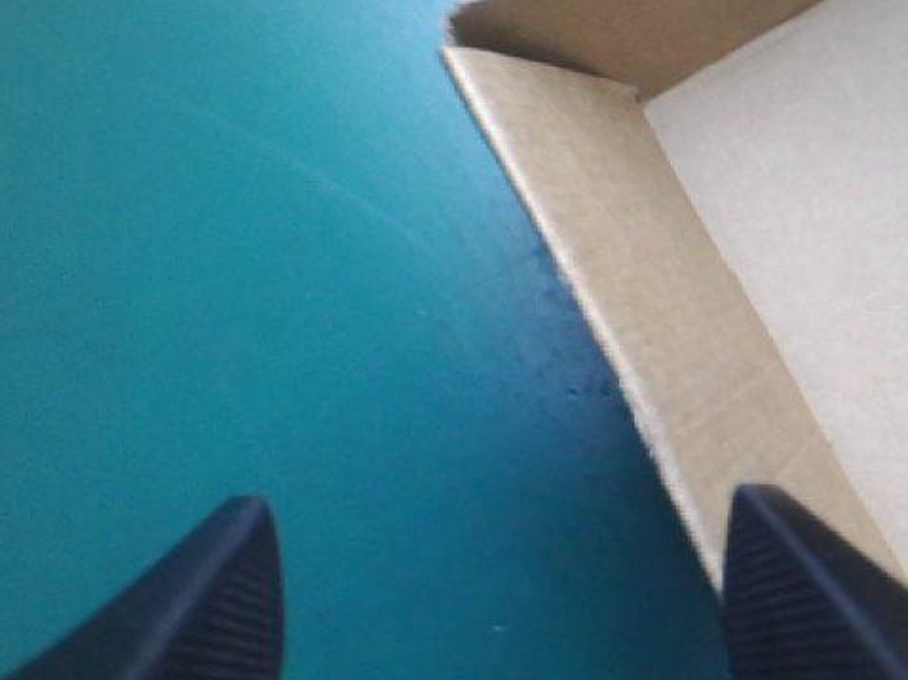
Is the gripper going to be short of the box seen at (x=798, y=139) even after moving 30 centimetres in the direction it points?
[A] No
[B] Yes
[A] No
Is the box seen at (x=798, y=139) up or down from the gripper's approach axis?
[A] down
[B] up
[B] up
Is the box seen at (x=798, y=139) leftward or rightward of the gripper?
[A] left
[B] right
[B] right
